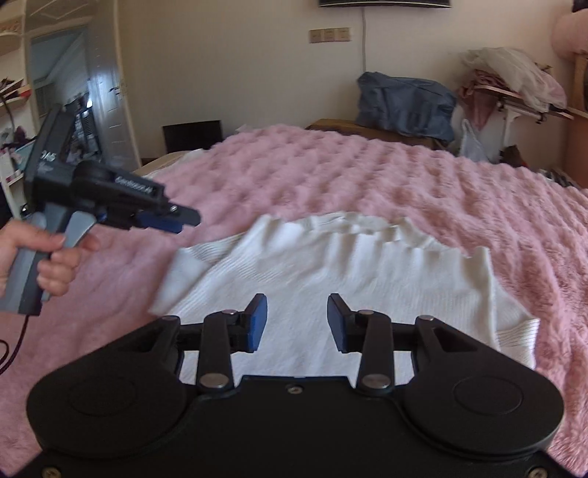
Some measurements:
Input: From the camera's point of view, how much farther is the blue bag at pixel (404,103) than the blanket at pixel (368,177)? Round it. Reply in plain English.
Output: That's about 65cm.
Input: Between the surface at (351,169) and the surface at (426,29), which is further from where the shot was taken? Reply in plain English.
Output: The surface at (426,29), it's more distant.
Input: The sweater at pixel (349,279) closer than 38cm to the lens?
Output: yes
